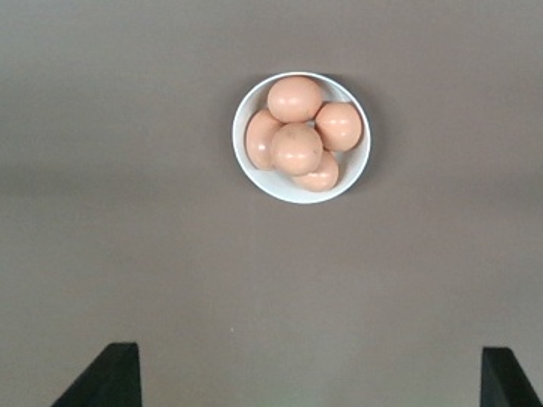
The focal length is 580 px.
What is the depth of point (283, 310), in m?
0.611
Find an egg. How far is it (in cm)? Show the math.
Pixel: (295, 99)
Opposite edges: (268, 99), (321, 99)
Apparent size = 321 - 268 = 53 px
True size ≈ 4.4 cm
Depth = focal length × true size / apparent size = 580 × 4.4 / 53 = 48.2 cm
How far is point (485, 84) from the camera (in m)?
0.520
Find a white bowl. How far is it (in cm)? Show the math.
Pixel: (352, 161)
Opposite edges: (233, 138), (370, 138)
Apparent size = 370 - 233 = 137 px
True size ≈ 11.8 cm
Depth = focal length × true size / apparent size = 580 × 11.8 / 137 = 50.0 cm
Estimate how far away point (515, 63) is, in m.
0.513
